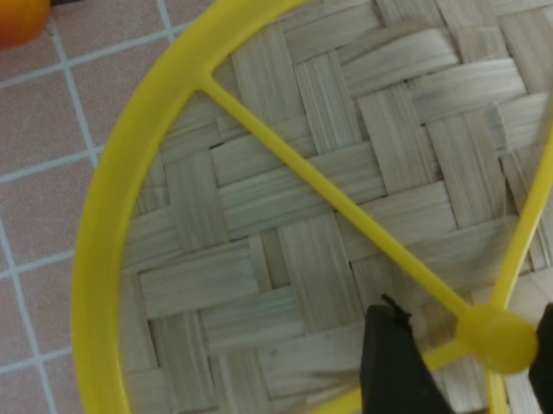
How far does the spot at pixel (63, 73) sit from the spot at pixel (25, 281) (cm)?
My estimate is 9.1 cm.
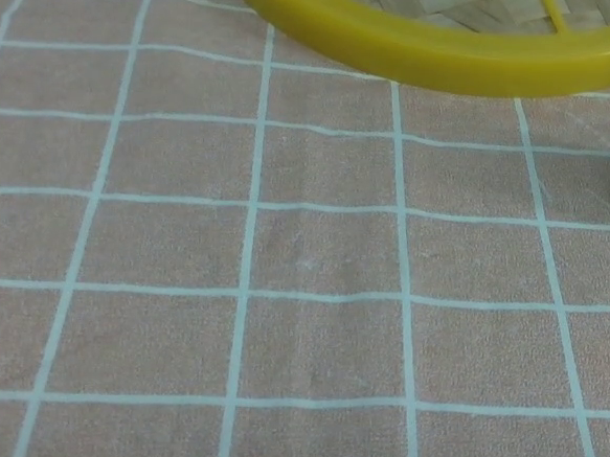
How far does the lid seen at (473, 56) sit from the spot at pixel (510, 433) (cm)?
My estimate is 16.1 cm.
